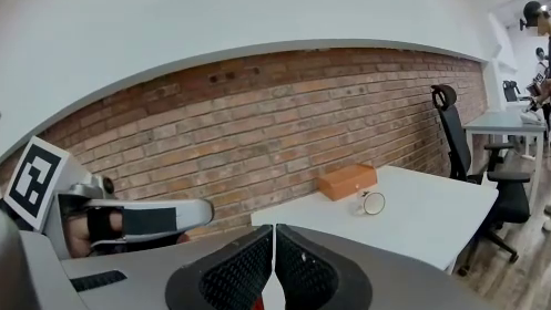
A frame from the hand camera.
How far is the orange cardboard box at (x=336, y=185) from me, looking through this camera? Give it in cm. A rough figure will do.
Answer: The camera is separated from the orange cardboard box at (x=336, y=185) by 66 cm.
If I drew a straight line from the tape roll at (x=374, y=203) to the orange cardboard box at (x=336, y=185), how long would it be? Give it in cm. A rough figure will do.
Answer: As the crow flies, the tape roll at (x=374, y=203) to the orange cardboard box at (x=336, y=185) is 18 cm.
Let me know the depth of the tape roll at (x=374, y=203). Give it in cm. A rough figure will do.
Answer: The tape roll at (x=374, y=203) lies at roughly 49 cm from the camera.
